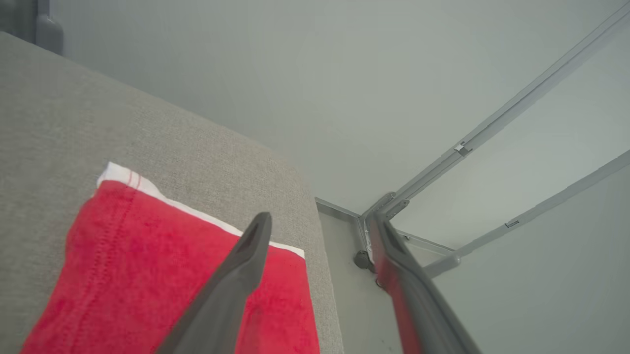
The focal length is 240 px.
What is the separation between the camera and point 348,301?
723 millimetres

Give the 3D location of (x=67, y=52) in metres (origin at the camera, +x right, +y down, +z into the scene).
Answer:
(-0.498, -0.294, 0.460)

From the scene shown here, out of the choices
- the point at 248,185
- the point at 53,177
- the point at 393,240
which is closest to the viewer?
the point at 393,240

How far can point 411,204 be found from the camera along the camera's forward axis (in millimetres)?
909

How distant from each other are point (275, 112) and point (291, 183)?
33.7 centimetres

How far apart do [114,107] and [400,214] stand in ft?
2.956

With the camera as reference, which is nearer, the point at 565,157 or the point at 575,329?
the point at 575,329

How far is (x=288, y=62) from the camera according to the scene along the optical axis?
522 millimetres

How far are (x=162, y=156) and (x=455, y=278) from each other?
861mm

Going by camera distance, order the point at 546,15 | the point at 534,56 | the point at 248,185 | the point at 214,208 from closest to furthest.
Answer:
the point at 214,208 → the point at 248,185 → the point at 546,15 → the point at 534,56

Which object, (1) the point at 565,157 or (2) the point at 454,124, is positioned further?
(1) the point at 565,157

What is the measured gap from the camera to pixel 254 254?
83 millimetres

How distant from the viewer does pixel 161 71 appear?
508 mm

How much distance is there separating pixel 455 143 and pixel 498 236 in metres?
0.309

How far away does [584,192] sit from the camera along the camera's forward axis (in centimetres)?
58.1

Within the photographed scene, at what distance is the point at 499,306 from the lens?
0.644 meters

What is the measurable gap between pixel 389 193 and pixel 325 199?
8.95 inches

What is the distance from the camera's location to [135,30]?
450mm

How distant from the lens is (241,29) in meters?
0.468

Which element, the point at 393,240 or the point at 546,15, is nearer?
the point at 393,240

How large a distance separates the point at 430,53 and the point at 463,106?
192 mm

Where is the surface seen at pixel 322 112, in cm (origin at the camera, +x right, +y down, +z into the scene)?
(1.7, -21.6, 61.5)

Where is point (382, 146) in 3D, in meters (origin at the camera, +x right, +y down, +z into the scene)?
(0.197, -0.150, 0.711)
